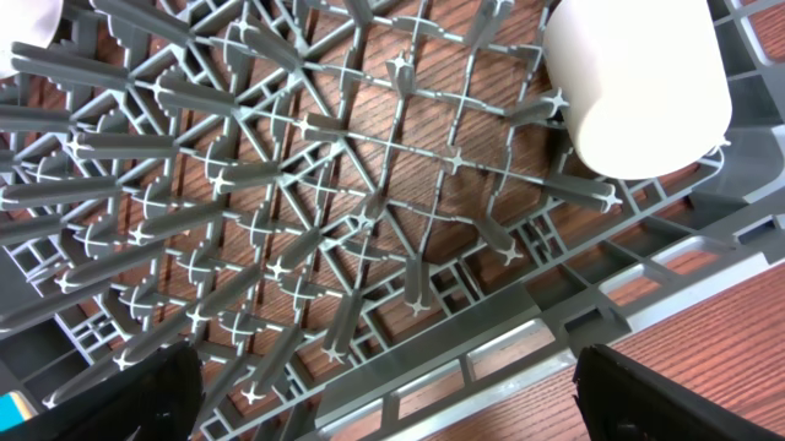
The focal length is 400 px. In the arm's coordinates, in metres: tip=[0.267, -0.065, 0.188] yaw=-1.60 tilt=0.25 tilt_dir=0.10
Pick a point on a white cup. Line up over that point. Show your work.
White cup: pixel (633, 60)
Spot straight below the gripper: (399, 219)
Offset right in the picture ≈ 0.097 m
Offset up in the picture ≈ 0.086 m
Picture right, in the arm's axes = (cos(yaw), sin(yaw)) = (cos(-1.60), sin(-1.60)) = (-0.029, -1.000)
Picture up, in the arm's axes = (-sin(yaw), cos(yaw)) = (1.000, -0.029)
Move = offset right · picture right + offset up · picture up = 0.097 · (-0.029, -1.000) + 0.086 · (1.000, -0.029) = (0.083, -0.099) m
New position = tip + move = (0.267, -0.065) + (0.083, -0.099) = (0.350, -0.164) m
Distance to move = √(0.083² + (-0.099)²) = 0.129 m
Lined up before moving (within 0.02 m)? 0.129 ≥ 0.02, so no
